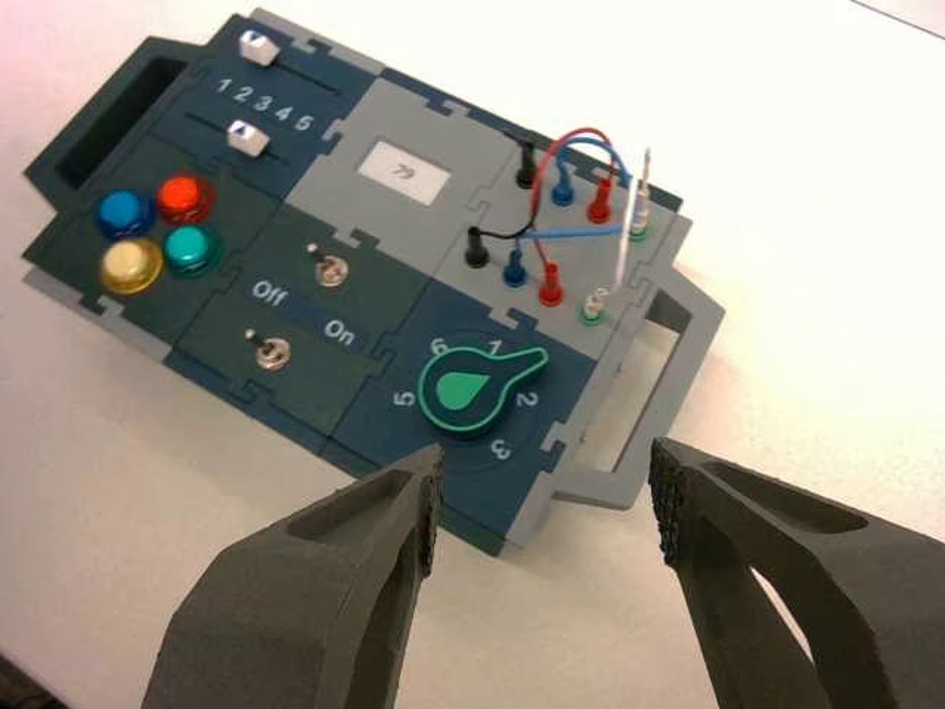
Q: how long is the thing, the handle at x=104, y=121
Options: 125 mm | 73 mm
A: 125 mm
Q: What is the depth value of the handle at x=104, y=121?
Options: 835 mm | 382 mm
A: 382 mm
